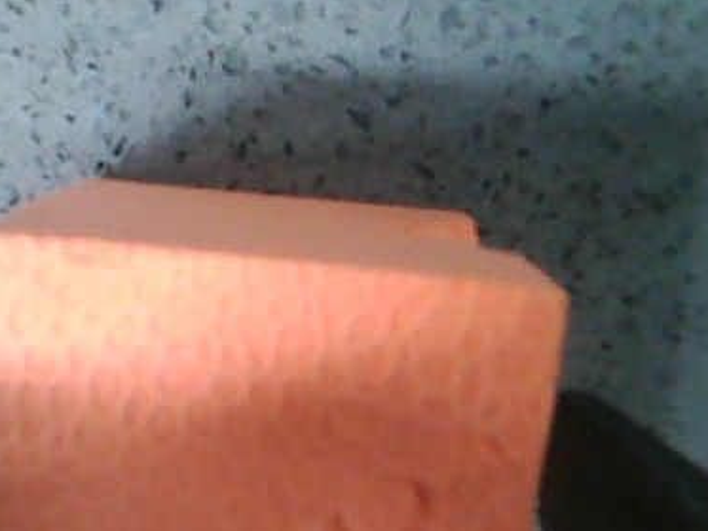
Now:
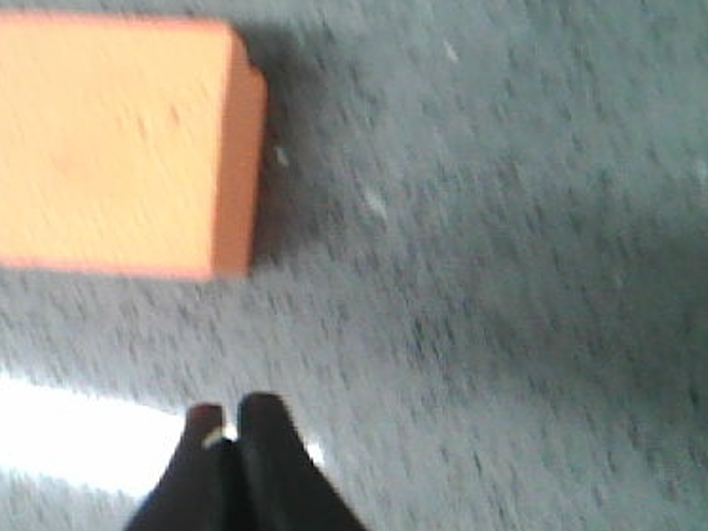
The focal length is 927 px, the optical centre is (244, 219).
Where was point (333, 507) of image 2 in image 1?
on the gripper
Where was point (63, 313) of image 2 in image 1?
out of view
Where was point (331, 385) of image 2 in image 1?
out of view
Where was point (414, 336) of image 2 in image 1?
out of view
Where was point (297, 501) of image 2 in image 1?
on the gripper
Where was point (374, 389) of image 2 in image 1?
out of view
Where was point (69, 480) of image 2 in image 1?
out of view
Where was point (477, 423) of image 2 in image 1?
out of view
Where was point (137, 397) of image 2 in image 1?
out of view
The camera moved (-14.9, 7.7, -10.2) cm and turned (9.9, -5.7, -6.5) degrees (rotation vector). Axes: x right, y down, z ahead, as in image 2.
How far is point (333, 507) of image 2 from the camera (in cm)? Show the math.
Match in image 1: it moves with the camera, so can't triangulate
Depth ≈ 8.7 cm
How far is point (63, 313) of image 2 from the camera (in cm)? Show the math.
Match in image 1: out of view, so can't triangulate
Depth ≈ 26.7 cm
